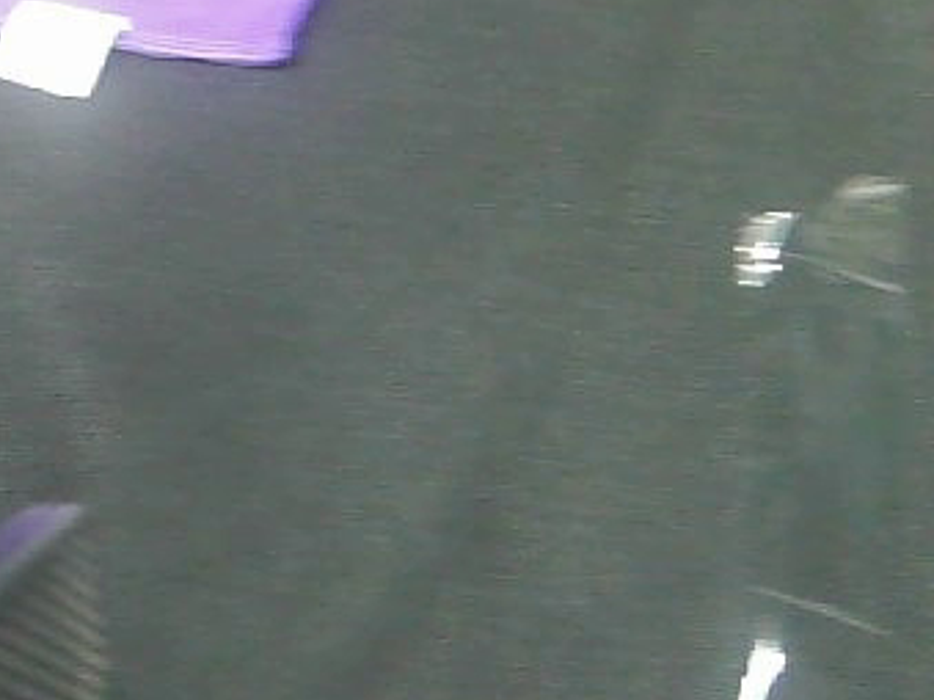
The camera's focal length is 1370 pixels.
do i go right to grab the small white tag at pixel (x=56, y=45)?
A: No
B: Yes
=> A: No
Give me the depth of the small white tag at pixel (x=56, y=45).
A: 63 inches
B: 40 inches
C: 26 inches
D: 17 inches
=> D: 17 inches
